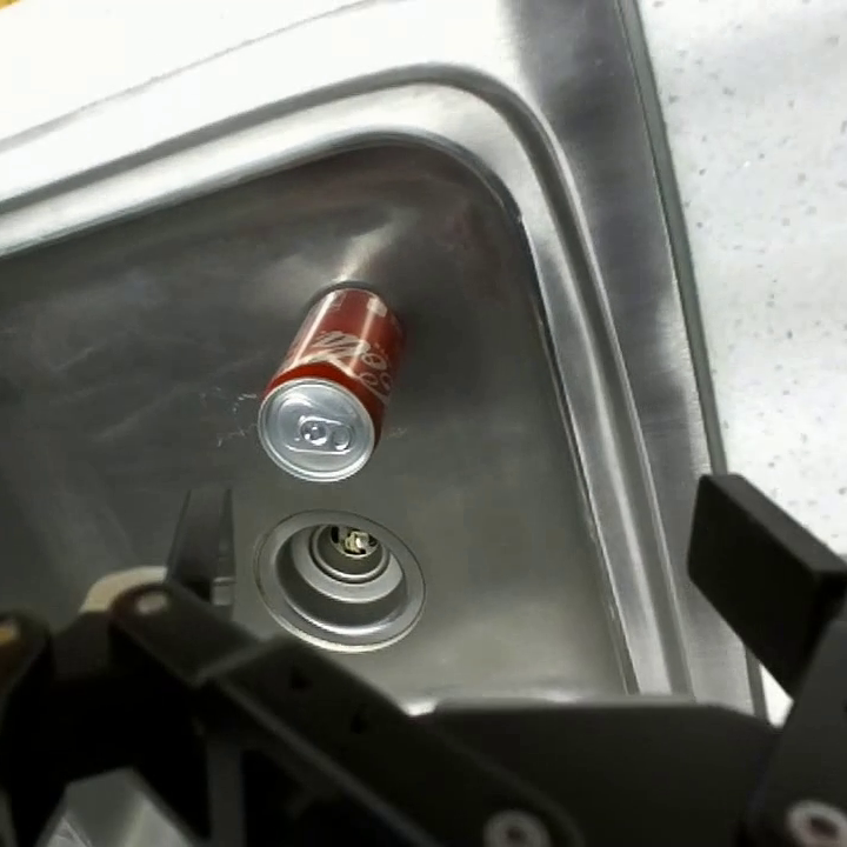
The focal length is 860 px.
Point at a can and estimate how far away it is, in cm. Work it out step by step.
Pixel: (327, 389)
Edges: (278, 369), (388, 399)
Size in pixels = sqrt((388 - 278)^2 + (399 - 369)^2) = 114 px
Physical size ≈ 5.1 cm
Depth = focal length * physical size / size in pixels = 860 * 5.1 / 114 = 38.5 cm
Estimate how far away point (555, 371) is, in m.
0.329
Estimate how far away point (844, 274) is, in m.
0.283
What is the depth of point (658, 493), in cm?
33.3
